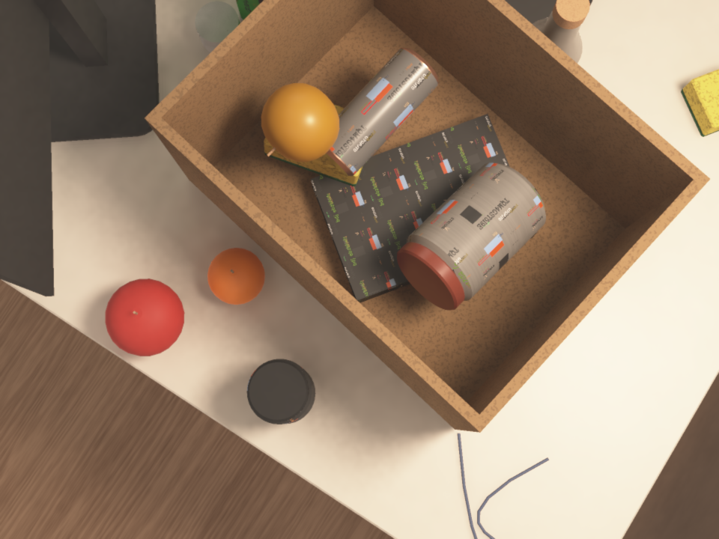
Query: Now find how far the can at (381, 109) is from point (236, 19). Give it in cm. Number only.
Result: 22.7
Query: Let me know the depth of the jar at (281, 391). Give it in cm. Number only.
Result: 91.9
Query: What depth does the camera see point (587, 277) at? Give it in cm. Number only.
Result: 95.9
